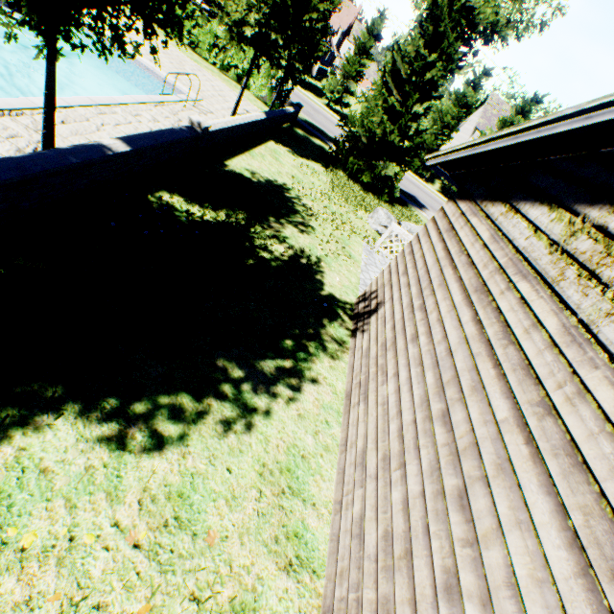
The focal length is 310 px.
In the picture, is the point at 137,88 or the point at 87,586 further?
the point at 137,88

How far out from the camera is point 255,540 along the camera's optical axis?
3.40 m

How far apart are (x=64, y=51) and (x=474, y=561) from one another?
1817 centimetres

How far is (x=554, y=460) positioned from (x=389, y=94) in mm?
16777

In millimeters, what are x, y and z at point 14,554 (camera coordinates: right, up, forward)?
(-2347, -1993, 2467)

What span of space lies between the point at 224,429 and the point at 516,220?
15.4 feet

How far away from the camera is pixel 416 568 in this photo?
261 cm

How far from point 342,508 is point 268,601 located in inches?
48.5

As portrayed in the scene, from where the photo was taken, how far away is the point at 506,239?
3.97m

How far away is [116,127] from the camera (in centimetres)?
760

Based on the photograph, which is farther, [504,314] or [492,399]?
[504,314]

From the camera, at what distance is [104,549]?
108 inches

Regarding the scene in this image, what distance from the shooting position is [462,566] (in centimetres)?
230

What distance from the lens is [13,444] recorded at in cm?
289

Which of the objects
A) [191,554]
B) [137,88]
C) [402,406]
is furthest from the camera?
[137,88]

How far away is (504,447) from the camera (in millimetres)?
2520

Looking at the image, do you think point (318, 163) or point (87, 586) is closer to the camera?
point (87, 586)

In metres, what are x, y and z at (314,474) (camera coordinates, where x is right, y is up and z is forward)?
(0.10, -2.34, 4.29)

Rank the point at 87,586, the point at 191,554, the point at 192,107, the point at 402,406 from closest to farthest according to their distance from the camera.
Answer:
the point at 87,586, the point at 191,554, the point at 402,406, the point at 192,107

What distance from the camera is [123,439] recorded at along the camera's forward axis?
337 centimetres

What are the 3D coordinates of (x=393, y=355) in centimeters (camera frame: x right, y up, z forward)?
(137, -77, 486)

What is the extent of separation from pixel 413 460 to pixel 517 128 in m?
4.35

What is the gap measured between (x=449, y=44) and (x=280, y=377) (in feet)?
50.8
